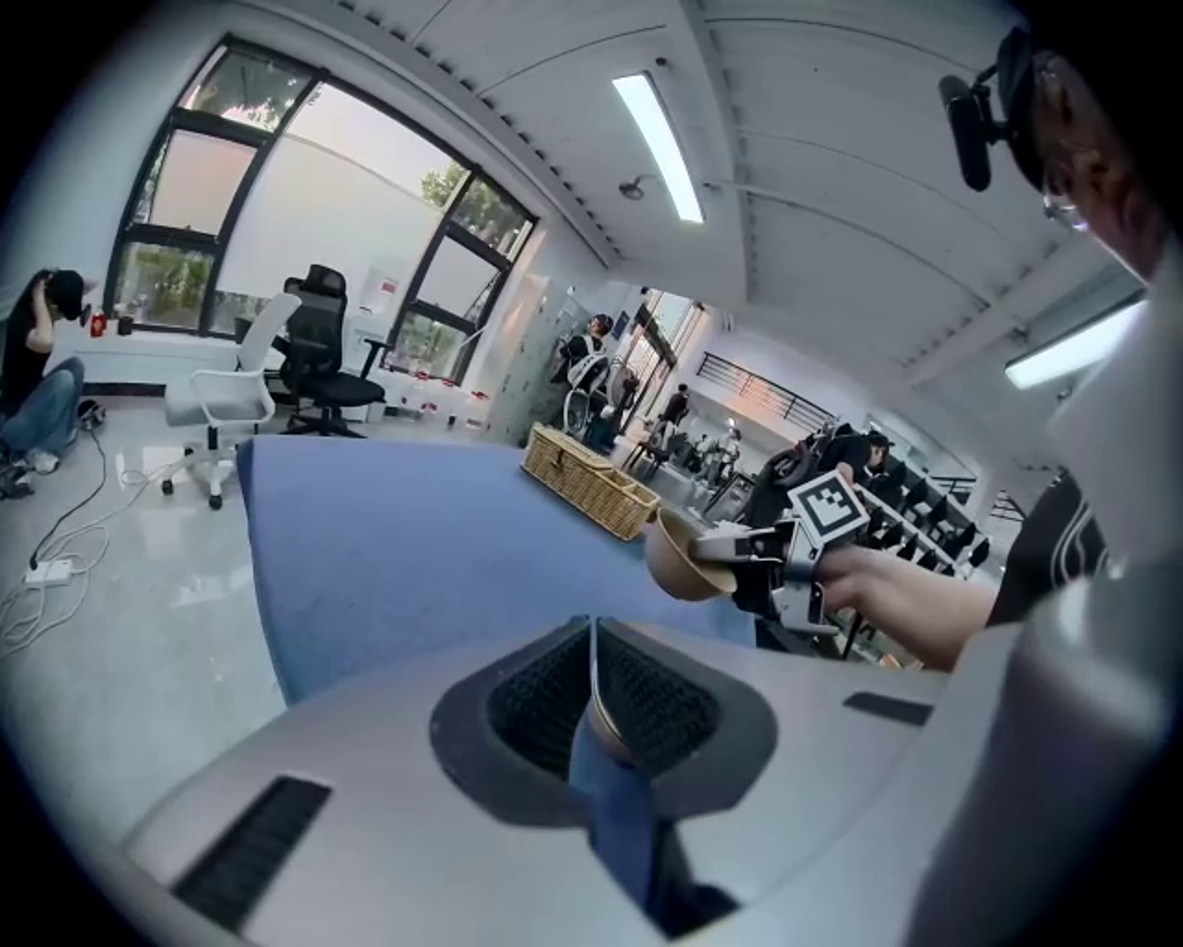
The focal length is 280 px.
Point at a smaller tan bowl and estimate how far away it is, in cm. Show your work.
Pixel: (679, 578)
Endpoints: (653, 527), (709, 596)
Apparent span = √((709 - 653)² + (596 - 527)²) = 89 px
Actual span ≈ 8.8 cm
Depth = focal length × actual span / apparent span = 280 × 8.8 / 89 = 27.7 cm
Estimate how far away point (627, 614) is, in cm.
35.4
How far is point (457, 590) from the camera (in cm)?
26.1
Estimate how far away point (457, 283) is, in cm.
247.7
